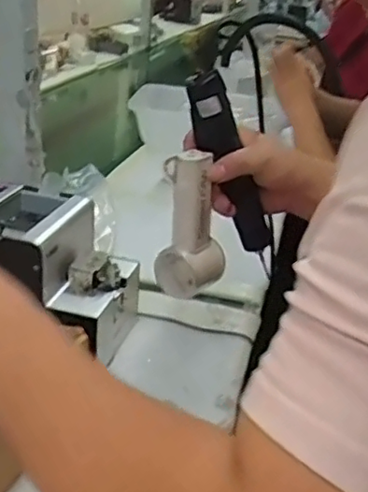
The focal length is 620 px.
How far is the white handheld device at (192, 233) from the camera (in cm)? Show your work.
Edges: (188, 150), (188, 299)
Real span ≈ 15.4 cm
Apparent span = 299 - 150 = 149 px
Distance from the camera = focal length × real span / apparent span = 620 × 15.4 / 149 = 64.1 cm
